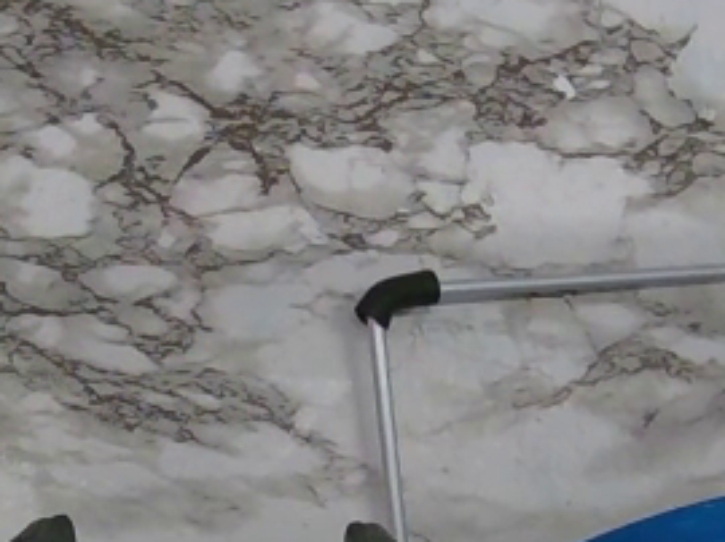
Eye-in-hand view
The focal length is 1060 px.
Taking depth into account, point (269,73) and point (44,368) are 114 mm apart.
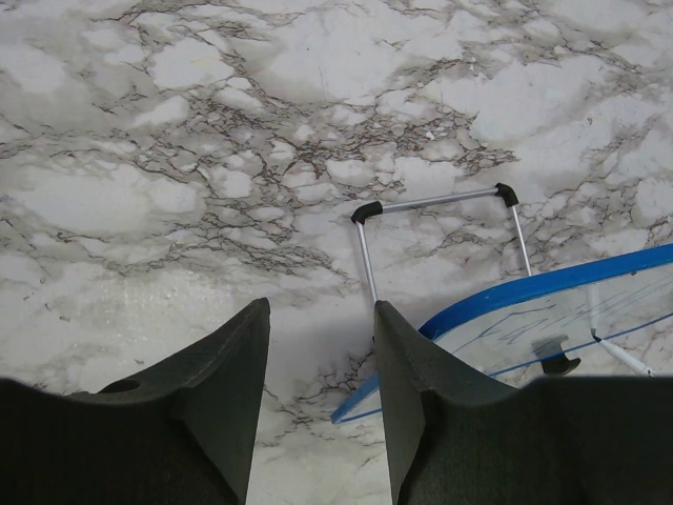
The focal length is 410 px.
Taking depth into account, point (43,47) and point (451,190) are 322 mm apart.
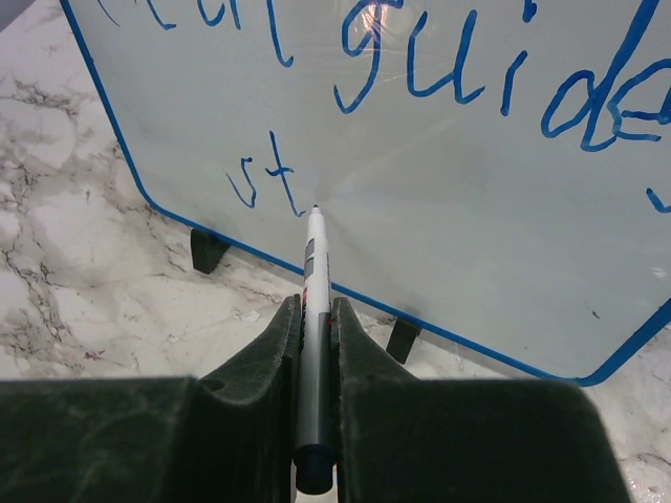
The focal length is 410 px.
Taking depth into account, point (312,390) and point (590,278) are 122 mm apart.
